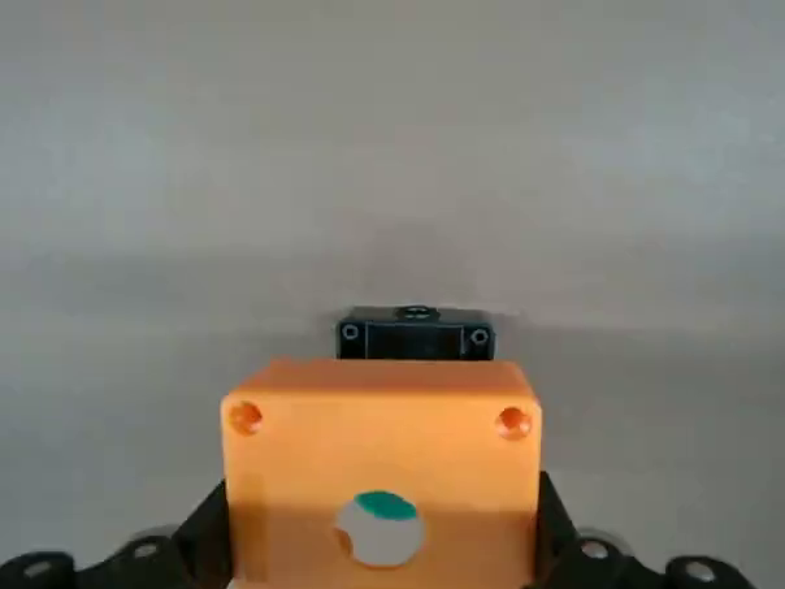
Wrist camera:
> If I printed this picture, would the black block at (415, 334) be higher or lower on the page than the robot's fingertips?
higher
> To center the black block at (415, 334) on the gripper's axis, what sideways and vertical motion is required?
right by 0.6 centimetres / up by 3.5 centimetres
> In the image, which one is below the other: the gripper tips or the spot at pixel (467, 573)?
the spot at pixel (467, 573)
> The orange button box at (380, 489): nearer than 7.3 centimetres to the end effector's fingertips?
yes
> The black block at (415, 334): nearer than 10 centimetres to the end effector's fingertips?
yes
